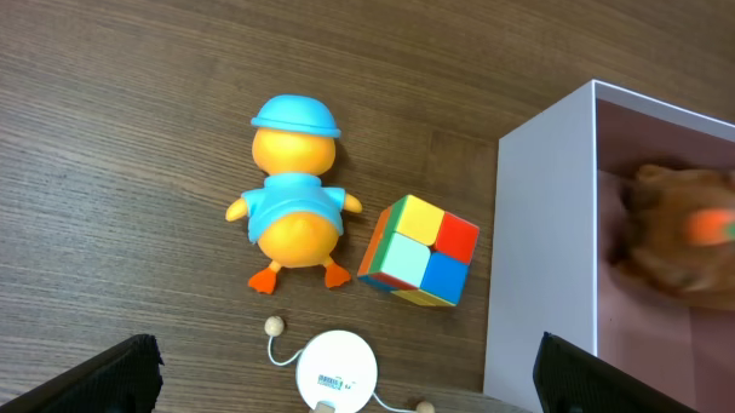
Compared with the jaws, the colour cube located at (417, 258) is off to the right.
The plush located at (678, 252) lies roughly 27.6 cm from the fingertips.
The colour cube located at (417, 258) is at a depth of 22.1 cm.
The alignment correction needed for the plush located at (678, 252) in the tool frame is 22.1 cm to the right and 6.5 cm down.
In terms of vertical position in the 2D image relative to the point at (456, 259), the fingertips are further down.
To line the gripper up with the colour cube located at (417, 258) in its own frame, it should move 3.9 cm to the right and 4.7 cm down.
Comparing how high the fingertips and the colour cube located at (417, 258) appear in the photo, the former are lower.
